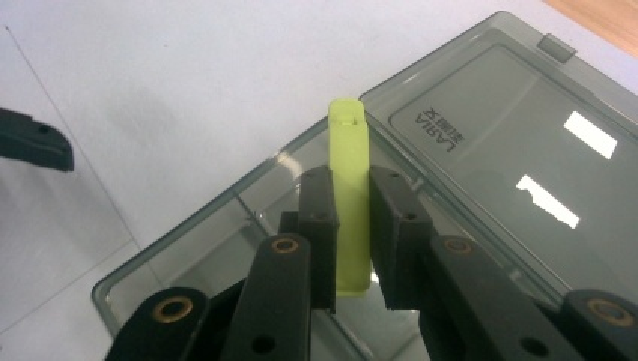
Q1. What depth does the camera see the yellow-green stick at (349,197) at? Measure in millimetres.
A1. The depth is 96 mm.

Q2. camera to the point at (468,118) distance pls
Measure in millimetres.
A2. Approximately 192 mm.

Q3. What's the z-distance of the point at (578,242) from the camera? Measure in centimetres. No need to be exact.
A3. Depth: 16 cm.

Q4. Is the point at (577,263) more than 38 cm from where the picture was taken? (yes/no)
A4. no

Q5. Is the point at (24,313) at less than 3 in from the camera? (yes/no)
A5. no

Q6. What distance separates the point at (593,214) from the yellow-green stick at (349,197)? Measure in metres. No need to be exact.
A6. I'd say 0.15 m.

